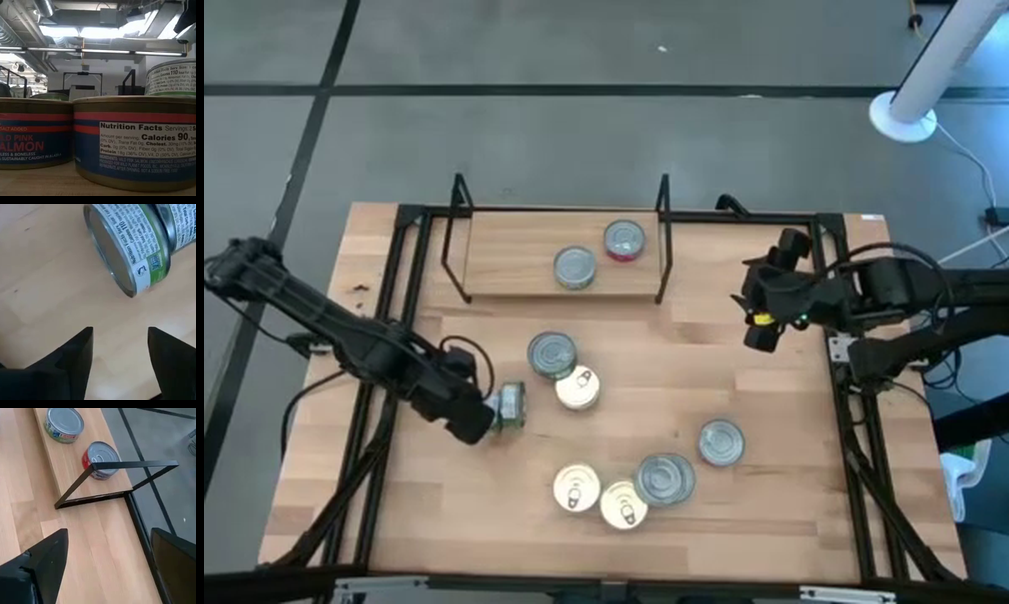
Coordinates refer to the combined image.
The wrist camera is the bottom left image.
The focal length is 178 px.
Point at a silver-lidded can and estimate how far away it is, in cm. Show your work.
Position in the image: (64, 423)
Edge pixels: (44, 425), (83, 425)
Apparent size = 83 − 44 = 39 px
Real size ≈ 8.7 cm
Distance from the camera = focal length × real size ÷ apparent size = 178 × 8.7 ÷ 39 = 39.7 cm
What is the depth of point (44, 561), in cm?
6.8
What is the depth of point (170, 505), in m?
1.978
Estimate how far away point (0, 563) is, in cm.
30.4
